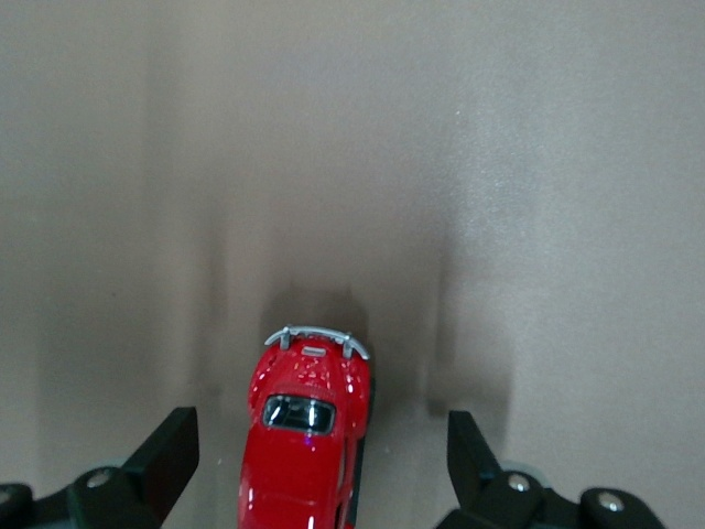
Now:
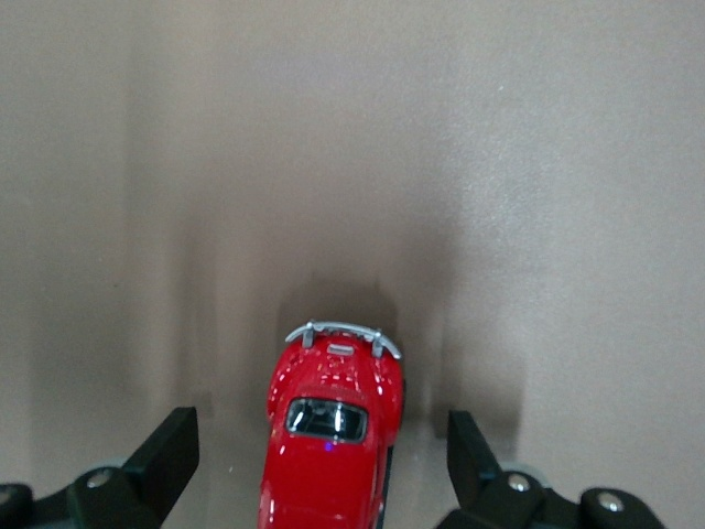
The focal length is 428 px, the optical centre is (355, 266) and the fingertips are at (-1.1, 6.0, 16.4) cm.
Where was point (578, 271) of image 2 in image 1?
[570, 272]
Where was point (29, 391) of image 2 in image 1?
[35, 392]
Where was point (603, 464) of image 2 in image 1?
[590, 460]
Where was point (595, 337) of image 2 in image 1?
[585, 337]
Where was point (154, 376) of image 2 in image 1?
[156, 373]
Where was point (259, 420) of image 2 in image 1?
[243, 416]
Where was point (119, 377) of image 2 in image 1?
[118, 378]
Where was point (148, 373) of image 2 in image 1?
[149, 370]
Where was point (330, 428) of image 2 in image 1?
[304, 422]
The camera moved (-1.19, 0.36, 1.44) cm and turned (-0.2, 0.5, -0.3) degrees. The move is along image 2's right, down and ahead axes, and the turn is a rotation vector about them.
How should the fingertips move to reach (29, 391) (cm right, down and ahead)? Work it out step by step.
In image 1: (35, 392)
Lens distortion: small
Corrected for the turn = (35, 392) rotated by (0.2, -0.5, 0.3) degrees = (29, 390)
Shift in y = 390 - 391 = -1 px, too small to triangulate
Depth ≈ 17.2 cm
Right of the camera ≈ -13.3 cm
Down from the camera ≈ 5.1 cm
Offset = (right, down, depth) - fingertips = (-13.3, 5.1, 17.2) - (-1.1, 6.0, 16.4) = (-12.2, -0.9, 0.8) cm
If I closed now, would that point be between the fingertips? no
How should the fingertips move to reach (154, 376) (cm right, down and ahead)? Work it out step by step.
In image 1: (156, 373)
Lens distortion: small, but the shift is too small to rely on once the turn is undone
Depth ≈ 16.5 cm
Right of the camera = (x - centre x) × depth / focal length = (154 - 355) × 16.5 / 428 = -7.7 cm
Down from the camera = (y - centre y) × depth / focal length = (376 - 266) × 16.5 / 428 = 4.2 cm
Offset = (right, down, depth) - fingertips = (-7.7, 4.2, 16.5) - (-1.1, 6.0, 16.4) = (-6.6, -1.8, 0.1) cm
If I closed now, would that point be between the fingertips? no
